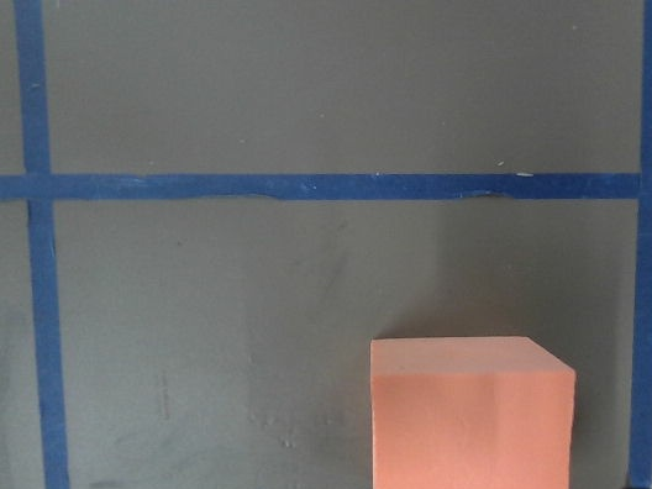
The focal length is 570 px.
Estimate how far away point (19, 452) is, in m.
0.227
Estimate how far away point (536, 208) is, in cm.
21.9
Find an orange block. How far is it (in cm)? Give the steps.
Pixel: (473, 413)
Opposite edges: (373, 451), (568, 448)
Size in the image = √((568 - 373)² + (451 - 448)²) = 195 px
Real size ≈ 5.8 cm
Depth = focal length × real size / size in the image = 570 × 5.8 / 195 = 17.0 cm
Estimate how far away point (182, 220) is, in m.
0.218
